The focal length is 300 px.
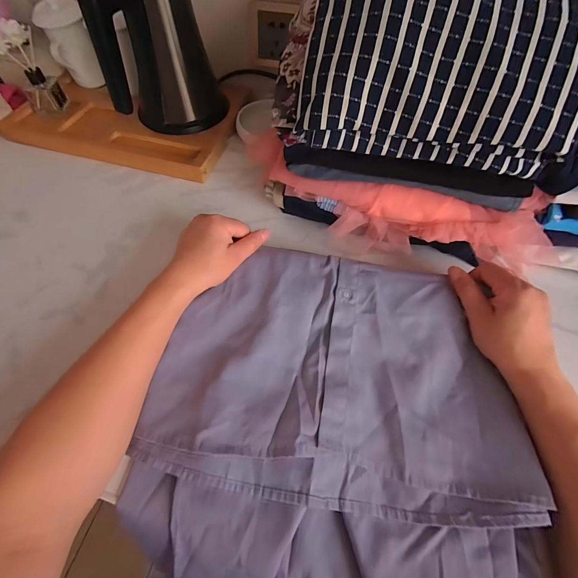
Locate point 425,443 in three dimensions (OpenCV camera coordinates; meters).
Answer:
(0.117, 0.133, 0.280)

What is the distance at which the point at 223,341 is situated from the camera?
31.1cm

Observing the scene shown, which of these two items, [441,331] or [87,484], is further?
[441,331]

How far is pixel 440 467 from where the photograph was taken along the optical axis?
10.78 inches

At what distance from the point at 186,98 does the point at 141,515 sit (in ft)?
1.728

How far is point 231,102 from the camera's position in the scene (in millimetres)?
495

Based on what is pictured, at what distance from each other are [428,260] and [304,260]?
0.542ft

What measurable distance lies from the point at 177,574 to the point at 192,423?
107 millimetres

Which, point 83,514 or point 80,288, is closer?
point 83,514

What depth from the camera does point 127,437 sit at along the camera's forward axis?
10.50 inches

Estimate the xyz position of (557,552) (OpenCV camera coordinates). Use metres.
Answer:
(0.201, 0.197, 0.255)

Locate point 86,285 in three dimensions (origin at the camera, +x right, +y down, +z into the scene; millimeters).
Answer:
(-245, -6, 352)

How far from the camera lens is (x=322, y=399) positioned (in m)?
0.288

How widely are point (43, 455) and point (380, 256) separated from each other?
37.7 cm

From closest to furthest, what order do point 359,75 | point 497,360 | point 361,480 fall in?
point 359,75, point 361,480, point 497,360

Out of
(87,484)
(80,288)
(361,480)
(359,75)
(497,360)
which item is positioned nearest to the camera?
(359,75)

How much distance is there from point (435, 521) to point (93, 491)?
0.268 m

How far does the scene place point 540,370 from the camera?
0.919 ft

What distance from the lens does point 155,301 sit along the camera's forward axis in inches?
10.90

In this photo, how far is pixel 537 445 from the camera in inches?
10.93

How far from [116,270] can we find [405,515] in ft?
1.257

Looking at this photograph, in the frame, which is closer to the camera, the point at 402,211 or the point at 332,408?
the point at 332,408

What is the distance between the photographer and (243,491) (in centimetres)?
25.6
